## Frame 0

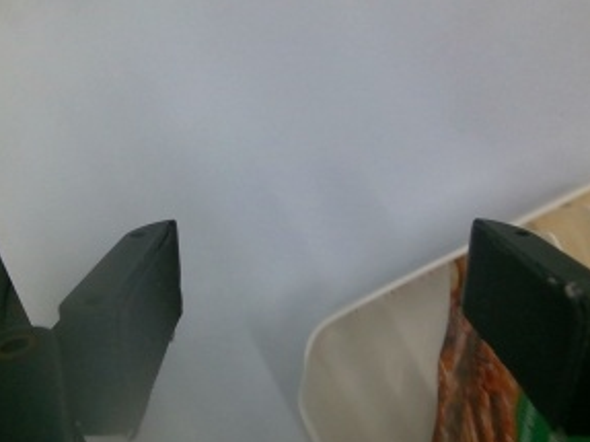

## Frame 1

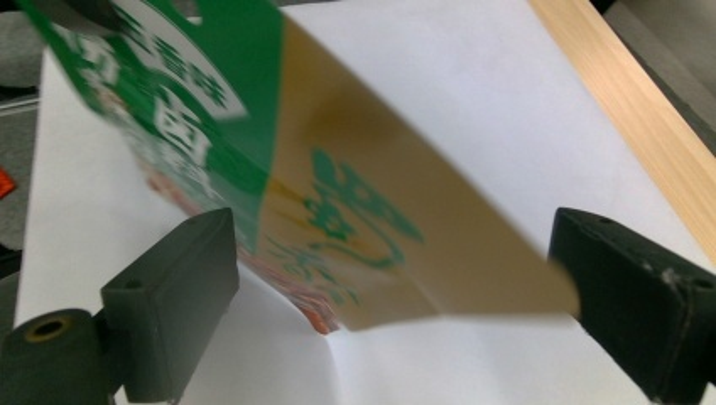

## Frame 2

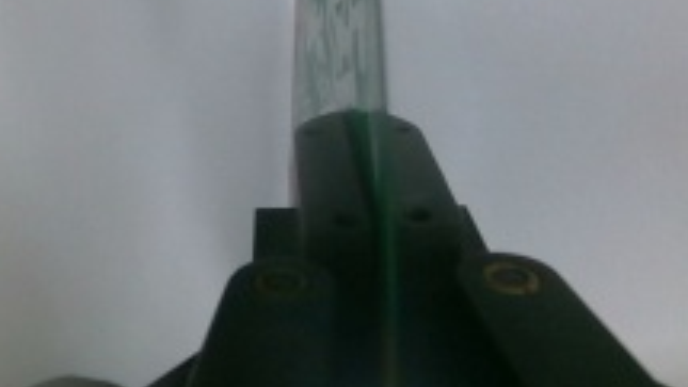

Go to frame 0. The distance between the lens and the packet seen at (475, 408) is 24.9 cm.
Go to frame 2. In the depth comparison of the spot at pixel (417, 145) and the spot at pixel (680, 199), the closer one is the spot at pixel (417, 145).
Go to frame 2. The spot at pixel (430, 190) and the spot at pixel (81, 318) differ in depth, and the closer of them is the spot at pixel (430, 190).
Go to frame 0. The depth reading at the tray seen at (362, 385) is 28.7 cm.
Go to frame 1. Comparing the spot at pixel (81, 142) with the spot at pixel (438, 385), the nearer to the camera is the spot at pixel (438, 385).
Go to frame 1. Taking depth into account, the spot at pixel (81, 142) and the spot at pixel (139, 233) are 10.8 cm apart.
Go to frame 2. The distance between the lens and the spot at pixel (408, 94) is 31.0 cm.
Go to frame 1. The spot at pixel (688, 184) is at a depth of 30.8 cm.
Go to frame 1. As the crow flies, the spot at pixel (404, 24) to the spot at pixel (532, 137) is 17.6 cm.
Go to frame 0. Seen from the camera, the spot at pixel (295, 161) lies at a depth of 29.1 cm.
